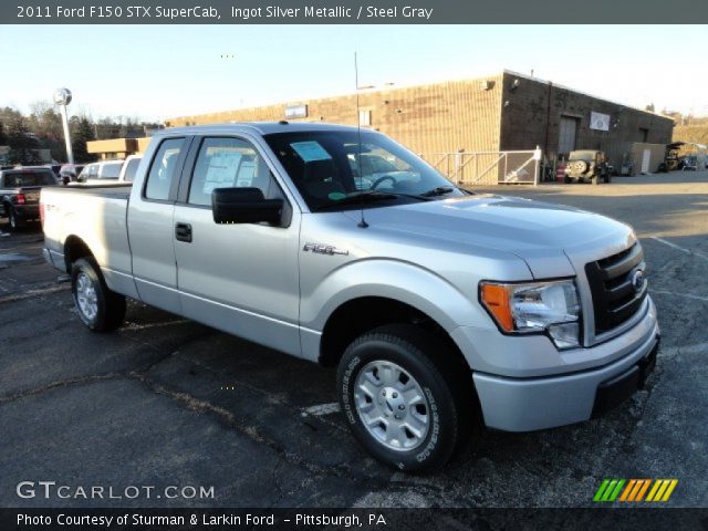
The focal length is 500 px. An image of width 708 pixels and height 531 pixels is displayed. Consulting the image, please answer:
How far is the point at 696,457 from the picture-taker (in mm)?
2838

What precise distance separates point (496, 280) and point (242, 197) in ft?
4.81

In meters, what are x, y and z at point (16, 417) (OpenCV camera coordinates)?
(-2.40, 1.08, 3.54)

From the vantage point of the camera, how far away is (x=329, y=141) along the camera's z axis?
366 cm

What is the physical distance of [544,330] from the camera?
2305 millimetres

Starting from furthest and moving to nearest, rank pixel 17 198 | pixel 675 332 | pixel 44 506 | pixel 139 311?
pixel 17 198, pixel 139 311, pixel 675 332, pixel 44 506

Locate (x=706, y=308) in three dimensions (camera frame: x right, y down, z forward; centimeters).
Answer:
(379, 46, 536)

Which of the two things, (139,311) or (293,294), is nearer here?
(293,294)

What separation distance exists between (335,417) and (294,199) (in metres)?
1.51

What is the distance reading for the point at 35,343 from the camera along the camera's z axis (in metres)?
5.03

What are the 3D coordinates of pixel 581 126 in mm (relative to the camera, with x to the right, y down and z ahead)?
(16854, -10293, 36969)

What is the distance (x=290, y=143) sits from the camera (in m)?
3.47

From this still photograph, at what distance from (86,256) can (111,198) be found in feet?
3.33

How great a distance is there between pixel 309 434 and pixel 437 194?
1.87 meters

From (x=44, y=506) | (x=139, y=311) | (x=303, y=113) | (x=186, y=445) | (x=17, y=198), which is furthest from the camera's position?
(x=303, y=113)

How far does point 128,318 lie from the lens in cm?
574

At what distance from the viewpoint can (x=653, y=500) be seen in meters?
2.52

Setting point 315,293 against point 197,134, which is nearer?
point 315,293

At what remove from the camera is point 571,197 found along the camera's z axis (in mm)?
18156

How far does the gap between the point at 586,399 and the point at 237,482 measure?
6.13 feet

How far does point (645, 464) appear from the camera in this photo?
110 inches

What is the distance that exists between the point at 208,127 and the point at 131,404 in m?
2.17

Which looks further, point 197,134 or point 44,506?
point 197,134
